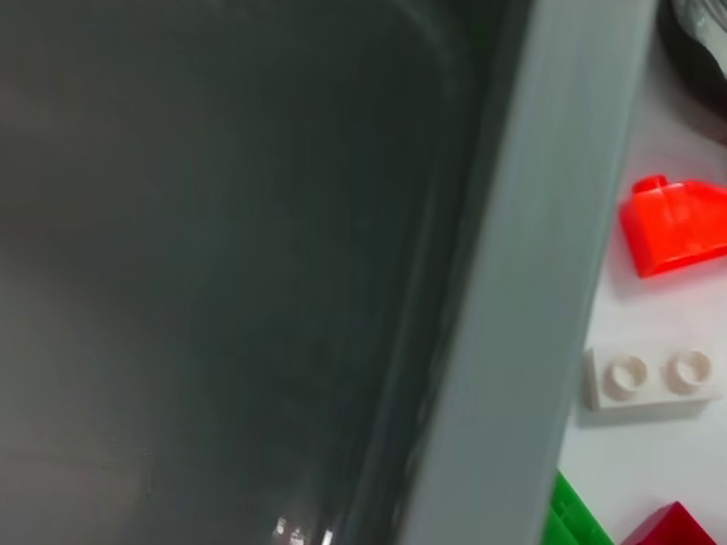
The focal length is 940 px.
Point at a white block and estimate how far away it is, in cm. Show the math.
Location: (629, 373)
Opposite edges: (650, 343), (655, 404)
Span in the image = √((655 - 650)² + (404 - 343)²) = 61 px
Real span ≈ 1.6 cm
Depth = focal length × real span / span in the image = 940 × 1.6 / 61 = 24.7 cm
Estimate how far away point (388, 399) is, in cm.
22.7
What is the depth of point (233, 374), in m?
0.226
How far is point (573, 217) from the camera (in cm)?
8.0
